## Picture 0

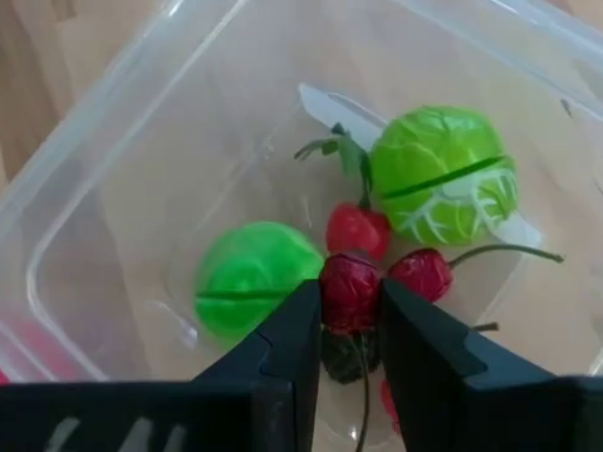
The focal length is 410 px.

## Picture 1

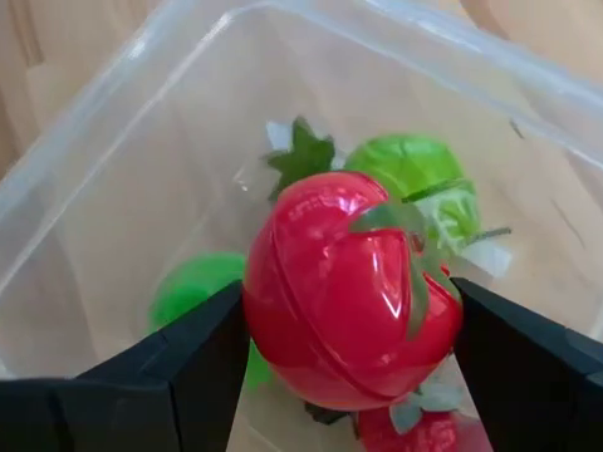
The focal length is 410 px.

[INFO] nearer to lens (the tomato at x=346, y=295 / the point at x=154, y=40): the tomato at x=346, y=295
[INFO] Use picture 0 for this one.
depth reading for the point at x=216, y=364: 0.064 m
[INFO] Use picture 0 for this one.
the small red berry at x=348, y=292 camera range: 0.098 m
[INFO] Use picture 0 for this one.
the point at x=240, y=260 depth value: 0.143 m
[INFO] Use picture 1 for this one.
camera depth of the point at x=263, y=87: 0.205 m
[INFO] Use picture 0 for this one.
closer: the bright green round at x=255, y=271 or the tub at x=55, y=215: the bright green round
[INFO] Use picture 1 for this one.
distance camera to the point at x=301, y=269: 0.079 m
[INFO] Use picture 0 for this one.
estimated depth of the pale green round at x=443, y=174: 0.130 m
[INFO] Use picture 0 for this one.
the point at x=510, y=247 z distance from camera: 0.167 m
